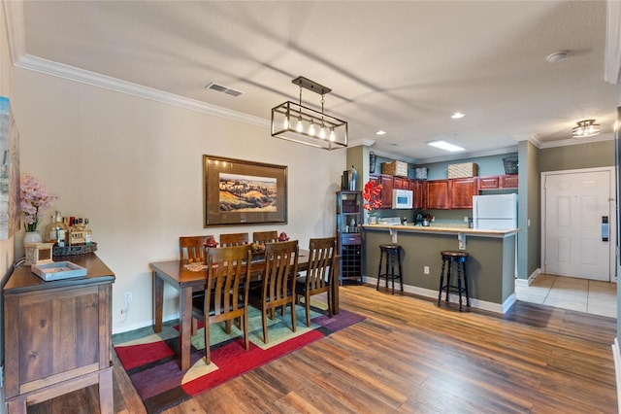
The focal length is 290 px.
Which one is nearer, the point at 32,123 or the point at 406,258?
the point at 32,123

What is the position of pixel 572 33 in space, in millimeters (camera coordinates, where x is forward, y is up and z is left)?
(2121, 1286, -1948)

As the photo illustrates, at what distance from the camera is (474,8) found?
1.86 meters

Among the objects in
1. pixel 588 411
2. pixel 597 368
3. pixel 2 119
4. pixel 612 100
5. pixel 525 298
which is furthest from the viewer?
pixel 525 298

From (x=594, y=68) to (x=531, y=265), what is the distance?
154 inches

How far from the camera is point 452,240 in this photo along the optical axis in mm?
4180

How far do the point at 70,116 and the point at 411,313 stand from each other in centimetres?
436

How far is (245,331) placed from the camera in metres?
2.70

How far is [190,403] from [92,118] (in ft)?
9.12

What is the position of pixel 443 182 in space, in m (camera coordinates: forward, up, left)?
(6.98, 0.60, -3.26)

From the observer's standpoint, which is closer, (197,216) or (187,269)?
(187,269)

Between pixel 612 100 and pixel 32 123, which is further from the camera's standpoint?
pixel 612 100

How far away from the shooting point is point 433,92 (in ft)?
10.6

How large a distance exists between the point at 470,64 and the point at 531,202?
13.0 ft

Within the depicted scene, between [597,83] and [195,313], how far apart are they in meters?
4.57

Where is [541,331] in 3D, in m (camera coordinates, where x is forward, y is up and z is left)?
(3.15, -1.38, -2.55)

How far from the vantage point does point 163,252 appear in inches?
131

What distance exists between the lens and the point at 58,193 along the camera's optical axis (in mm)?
2680

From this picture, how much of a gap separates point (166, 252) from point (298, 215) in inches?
82.7

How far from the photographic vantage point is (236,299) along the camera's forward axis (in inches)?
105

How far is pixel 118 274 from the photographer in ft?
9.83

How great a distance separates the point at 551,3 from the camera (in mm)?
1825

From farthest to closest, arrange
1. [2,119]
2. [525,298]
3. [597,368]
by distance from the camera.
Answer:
1. [525,298]
2. [597,368]
3. [2,119]
